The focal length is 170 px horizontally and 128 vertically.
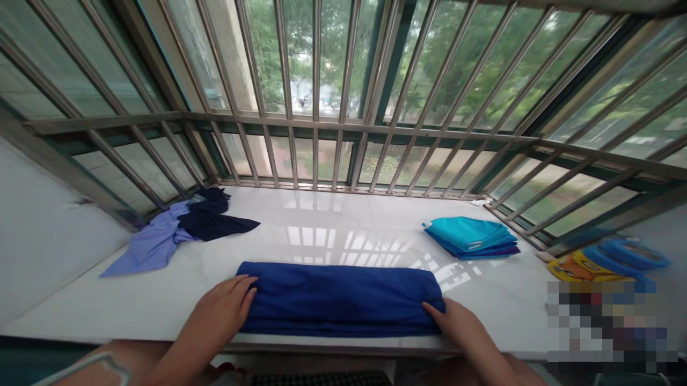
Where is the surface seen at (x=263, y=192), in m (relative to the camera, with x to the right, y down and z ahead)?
(-0.409, 0.034, 0.904)

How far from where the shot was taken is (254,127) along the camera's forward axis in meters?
0.716

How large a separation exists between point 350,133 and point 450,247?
0.683 m

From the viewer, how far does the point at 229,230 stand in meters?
0.605

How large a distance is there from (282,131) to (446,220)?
33.21 inches

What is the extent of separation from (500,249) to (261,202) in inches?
42.88

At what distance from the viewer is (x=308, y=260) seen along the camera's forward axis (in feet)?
5.374

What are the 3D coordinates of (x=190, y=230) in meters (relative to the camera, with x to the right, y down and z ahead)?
(-0.522, 0.197, 0.585)

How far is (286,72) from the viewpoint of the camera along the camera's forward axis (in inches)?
20.66

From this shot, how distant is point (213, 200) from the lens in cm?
71.4

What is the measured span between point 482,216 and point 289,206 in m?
1.027

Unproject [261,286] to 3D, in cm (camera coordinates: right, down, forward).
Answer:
(-19.5, 33.1, 42.2)

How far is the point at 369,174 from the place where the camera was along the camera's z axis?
18.586 feet

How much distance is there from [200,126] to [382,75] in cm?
75.9

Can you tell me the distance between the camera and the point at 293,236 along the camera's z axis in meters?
1.297

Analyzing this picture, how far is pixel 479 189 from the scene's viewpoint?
910 millimetres

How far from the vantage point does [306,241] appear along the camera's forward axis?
135.7 centimetres
